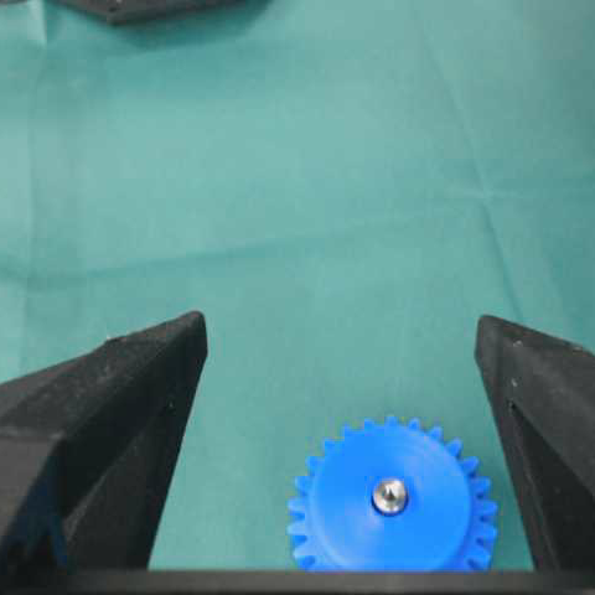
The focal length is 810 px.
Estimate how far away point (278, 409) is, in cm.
36.6
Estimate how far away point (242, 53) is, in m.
0.496
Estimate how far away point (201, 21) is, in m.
0.516
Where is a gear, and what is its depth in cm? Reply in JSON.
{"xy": [389, 497], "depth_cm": 29.1}
